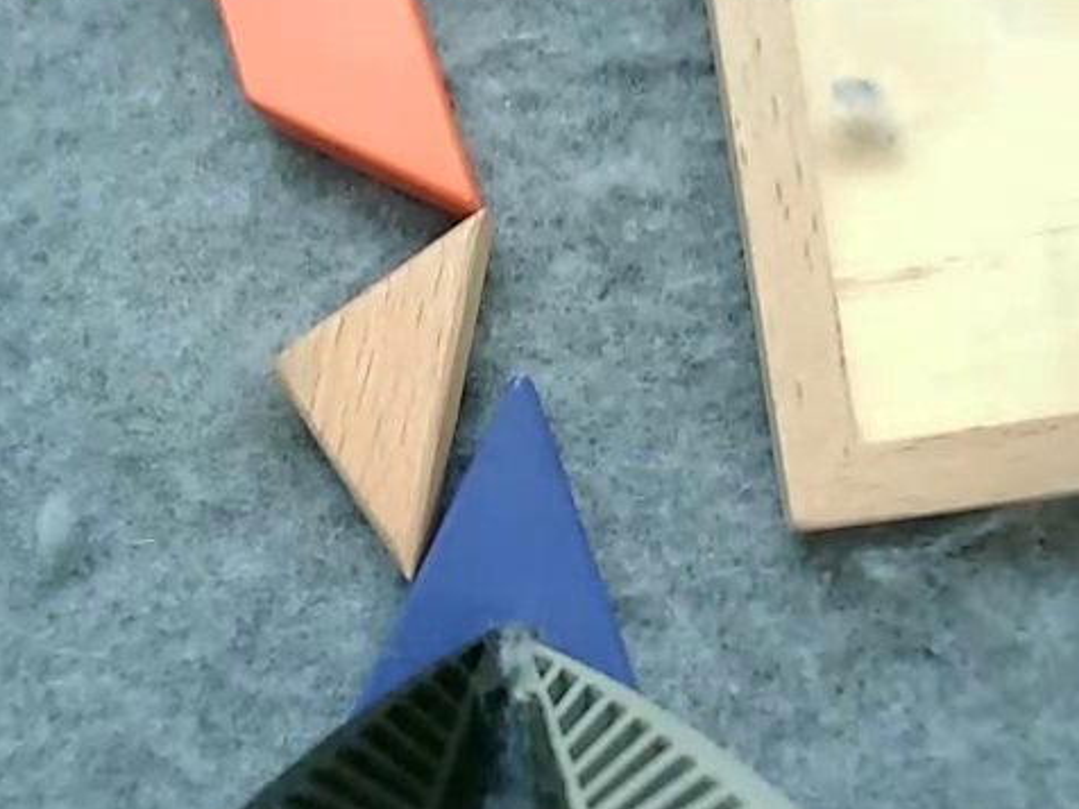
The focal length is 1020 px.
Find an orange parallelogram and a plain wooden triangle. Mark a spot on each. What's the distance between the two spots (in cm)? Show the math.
Orange parallelogram: at (338, 69), depth ≈ 13.4 cm
Plain wooden triangle: at (393, 388), depth ≈ 13.1 cm
Gap in the image plane ≈ 4.3 cm
Depth gap = 13.4 - 13.1 = 0.3 cm
Total distance = sqrt(gap in the image plane^2 + depth gap^2) = sqrt(4.3^2 + 0.3^2) = 4.3 cm
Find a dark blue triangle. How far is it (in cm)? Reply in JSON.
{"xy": [511, 531], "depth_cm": 13.0}
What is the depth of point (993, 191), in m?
0.130
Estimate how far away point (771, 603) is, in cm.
13.2
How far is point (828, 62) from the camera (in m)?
0.133
